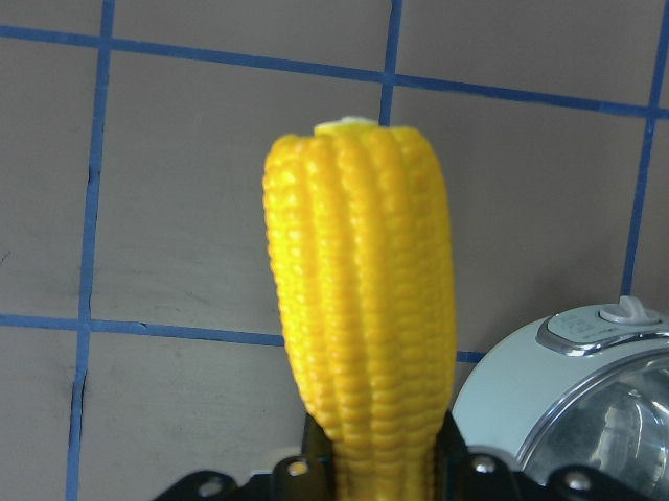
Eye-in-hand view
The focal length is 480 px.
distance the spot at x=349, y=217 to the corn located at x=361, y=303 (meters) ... 0.02
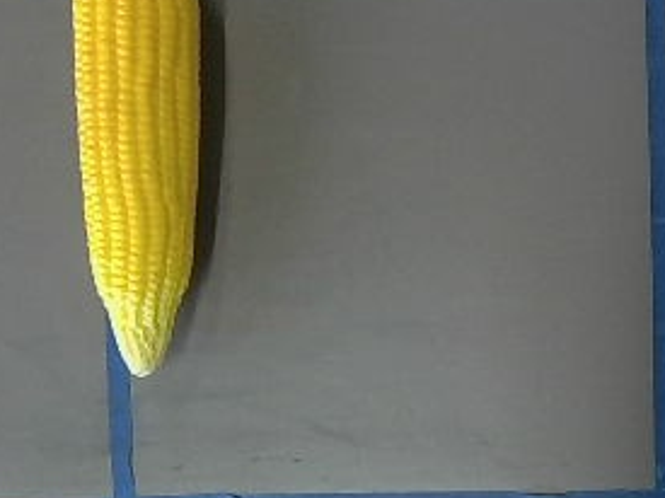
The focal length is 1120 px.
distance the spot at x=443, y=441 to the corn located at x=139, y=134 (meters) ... 0.18
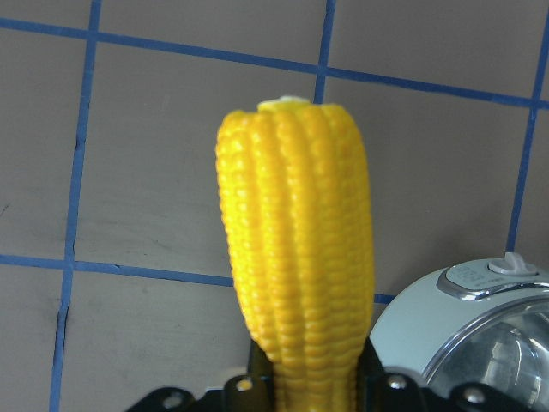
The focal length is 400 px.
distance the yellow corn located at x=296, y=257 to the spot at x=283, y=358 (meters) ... 0.03
